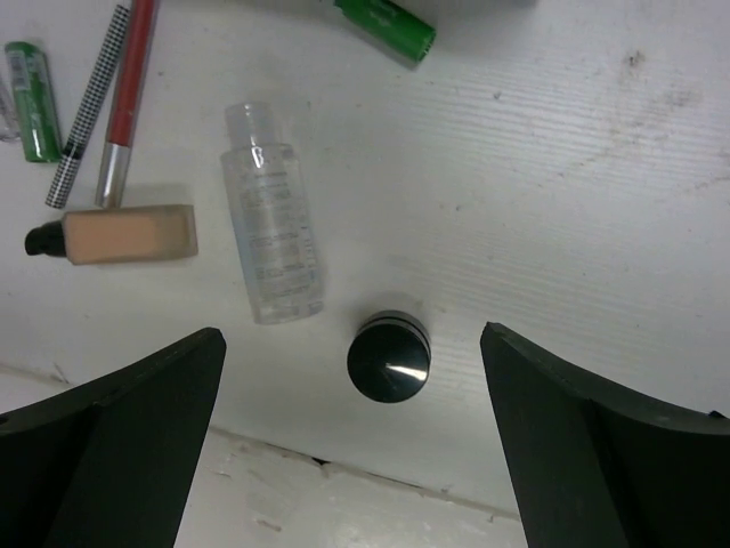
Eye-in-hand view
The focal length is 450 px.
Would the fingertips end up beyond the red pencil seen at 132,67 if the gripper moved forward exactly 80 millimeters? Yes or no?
no

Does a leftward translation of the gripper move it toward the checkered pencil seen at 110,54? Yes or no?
yes

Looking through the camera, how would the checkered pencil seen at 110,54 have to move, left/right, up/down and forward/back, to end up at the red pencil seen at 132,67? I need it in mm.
right by 16 millimeters, down by 11 millimeters and back by 5 millimeters

